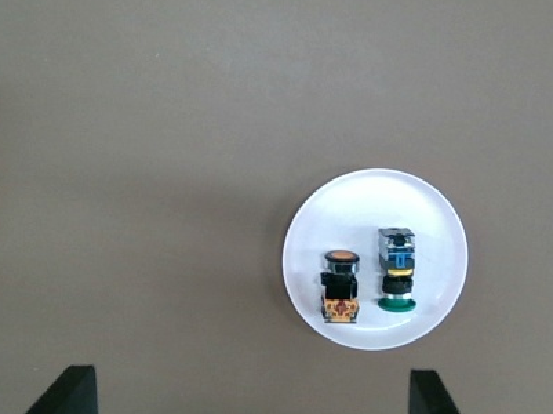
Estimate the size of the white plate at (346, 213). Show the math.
True size ≈ 18.5 cm
Edges: (283, 259), (466, 259)
Size in pixels = 466 − 283 = 183 px
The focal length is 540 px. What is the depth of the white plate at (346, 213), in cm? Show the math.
Distance from the camera = focal length × true size / size in pixels = 540 × 18.5 / 183 = 54.6 cm
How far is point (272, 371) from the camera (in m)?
0.562
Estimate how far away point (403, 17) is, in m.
0.518
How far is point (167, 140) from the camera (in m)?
0.528
